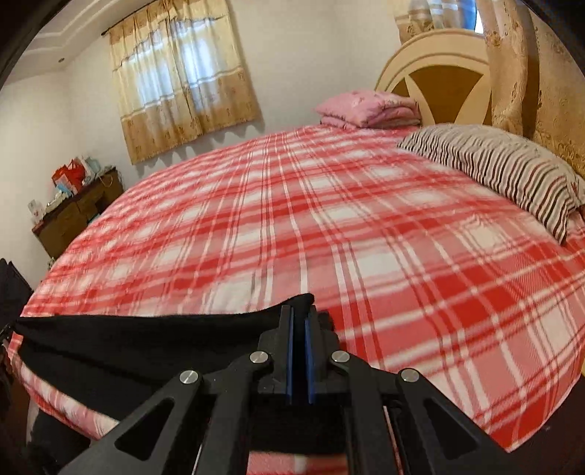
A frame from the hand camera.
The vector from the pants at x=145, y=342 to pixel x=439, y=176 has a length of 60.7 cm.
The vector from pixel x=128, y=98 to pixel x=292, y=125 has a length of 188.2 cm.
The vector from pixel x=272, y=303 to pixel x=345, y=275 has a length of 8.2 cm.
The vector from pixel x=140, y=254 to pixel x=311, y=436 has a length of 49.9 cm.
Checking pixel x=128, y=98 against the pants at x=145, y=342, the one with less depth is the pants at x=145, y=342.
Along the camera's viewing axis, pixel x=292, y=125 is 211.5 cm out.
